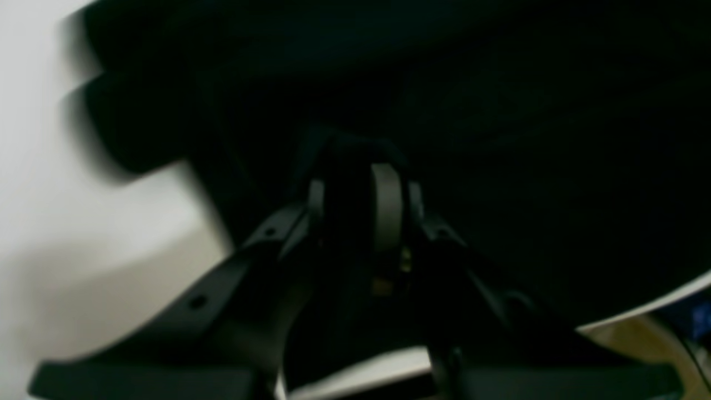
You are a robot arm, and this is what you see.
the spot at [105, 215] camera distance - 15.2 centimeters
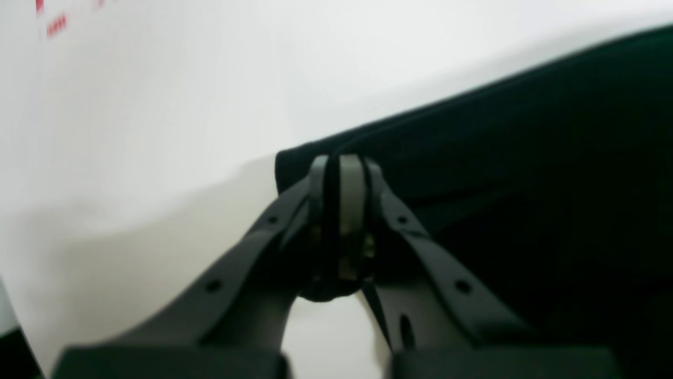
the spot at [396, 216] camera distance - 8.9 centimeters
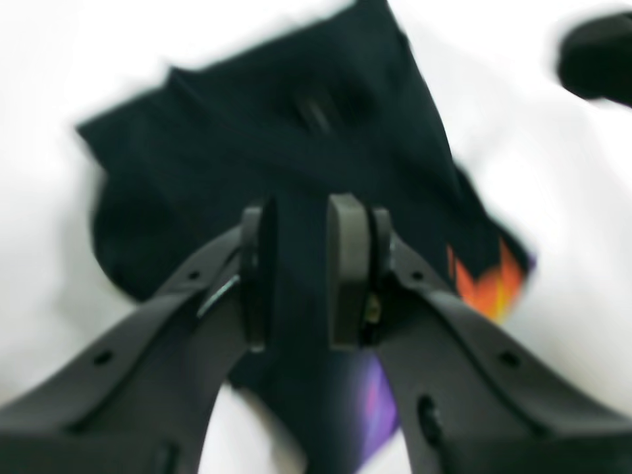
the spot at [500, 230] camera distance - 23.8 centimeters
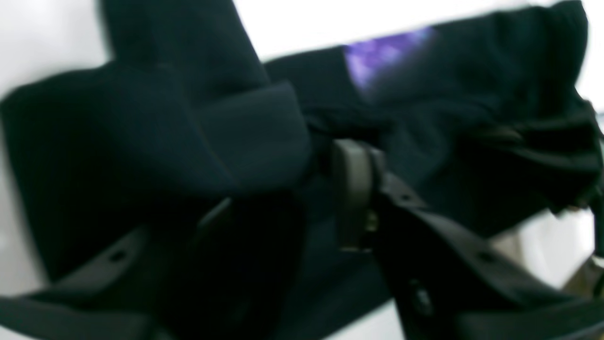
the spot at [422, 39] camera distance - 20.1 centimeters
